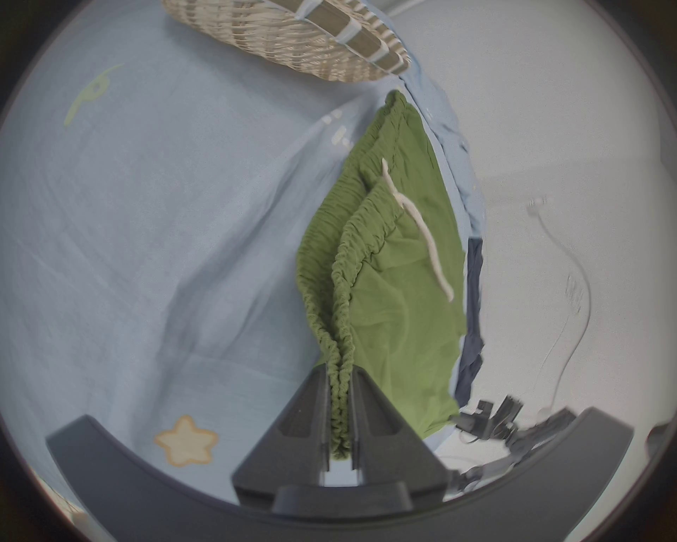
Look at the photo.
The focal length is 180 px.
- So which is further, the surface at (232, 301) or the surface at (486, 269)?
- Looks like the surface at (486, 269).
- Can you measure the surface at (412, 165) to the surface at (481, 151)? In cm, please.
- Best guess: 171.3cm.
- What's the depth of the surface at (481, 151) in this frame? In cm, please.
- Roughly 114.3cm.
